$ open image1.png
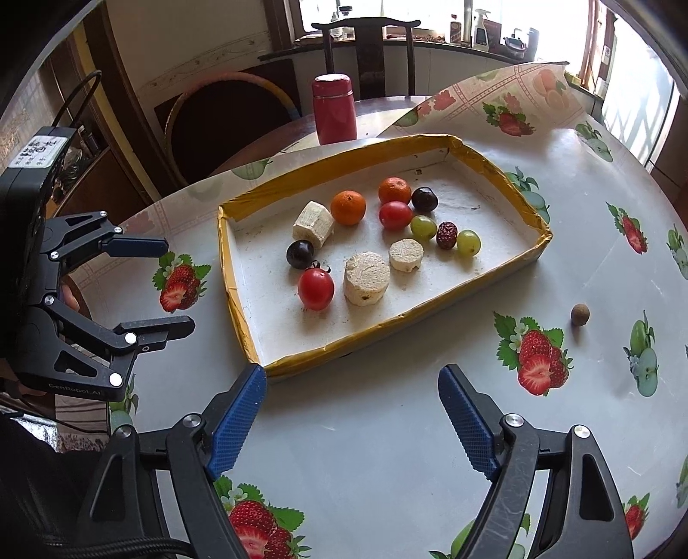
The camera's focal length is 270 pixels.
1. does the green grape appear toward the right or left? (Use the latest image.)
right
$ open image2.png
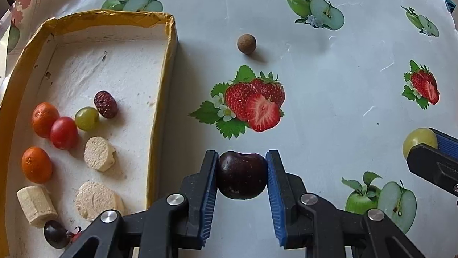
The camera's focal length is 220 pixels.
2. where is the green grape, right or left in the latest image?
left
